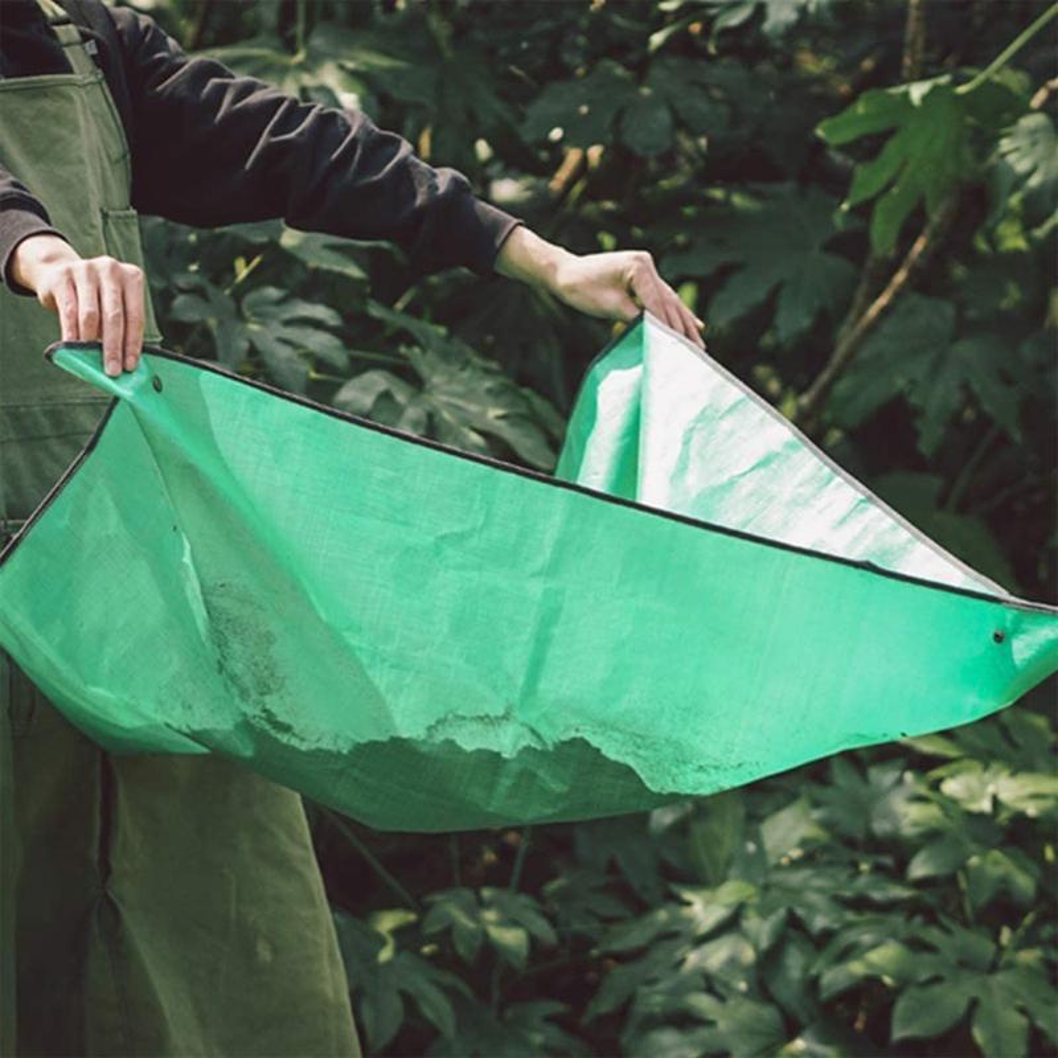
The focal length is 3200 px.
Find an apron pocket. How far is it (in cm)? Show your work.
Position in the image: (130, 255)
Edges: (114, 209), (156, 344)
Apparent size = √((156 − 114)² + (344 − 209)²) = 141 px
Physical size ≈ 10.9 cm
Distance = focal length × physical size ÷ apparent size = 3200 × 10.9 ÷ 141 = 247.4 cm
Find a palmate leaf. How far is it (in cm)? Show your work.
Position in the image: (454, 397)
Edges: (361, 373), (554, 439)
Apparent size = √((554 − 361)² + (439 − 373)²) = 204 px
Physical size ≈ 21.9 cm
Distance = focal length × physical size ÷ apparent size = 3200 × 21.9 ÷ 204 = 343.5 cm
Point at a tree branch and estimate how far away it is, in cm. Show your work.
Position in the image: (873, 315)
Edges: (799, 421), (955, 196)
Apparent size = √((955 − 799)² + (421 − 196)²) = 274 px
Physical size ≈ 33.6 cm
Distance = focal length × physical size ÷ apparent size = 3200 × 33.6 ÷ 274 = 392.4 cm
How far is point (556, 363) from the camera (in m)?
3.836
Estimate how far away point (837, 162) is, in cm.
407.0
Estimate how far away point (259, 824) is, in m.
2.538
